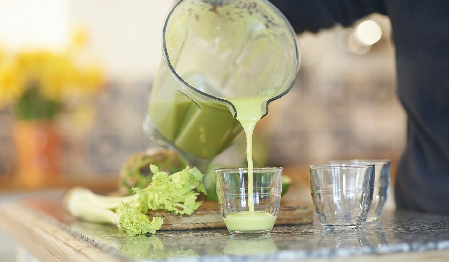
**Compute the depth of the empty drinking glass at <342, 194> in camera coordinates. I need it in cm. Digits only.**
88.9

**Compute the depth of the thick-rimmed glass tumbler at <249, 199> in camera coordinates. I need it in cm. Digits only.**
88.0

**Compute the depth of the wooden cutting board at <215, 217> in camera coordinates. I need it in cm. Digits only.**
96.8

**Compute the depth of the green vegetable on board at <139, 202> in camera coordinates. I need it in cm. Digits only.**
94.3

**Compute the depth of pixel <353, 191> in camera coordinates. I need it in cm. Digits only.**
89.0

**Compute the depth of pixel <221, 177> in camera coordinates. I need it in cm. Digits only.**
89.3

